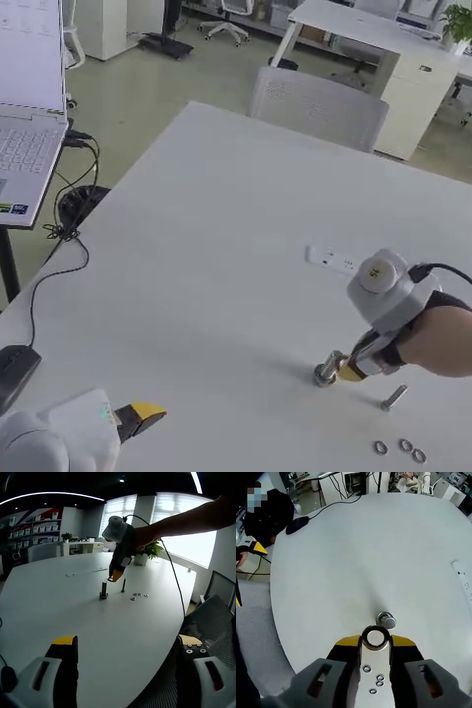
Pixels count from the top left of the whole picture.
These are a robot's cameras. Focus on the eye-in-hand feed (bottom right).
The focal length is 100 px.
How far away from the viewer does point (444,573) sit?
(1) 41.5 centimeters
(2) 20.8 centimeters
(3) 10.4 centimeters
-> 2
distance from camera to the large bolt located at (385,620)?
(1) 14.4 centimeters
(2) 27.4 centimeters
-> 1
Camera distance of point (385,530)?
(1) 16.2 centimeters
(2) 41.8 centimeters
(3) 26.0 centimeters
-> 3
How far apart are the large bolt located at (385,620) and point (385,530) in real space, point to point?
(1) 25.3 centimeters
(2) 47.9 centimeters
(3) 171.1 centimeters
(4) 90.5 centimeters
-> 1
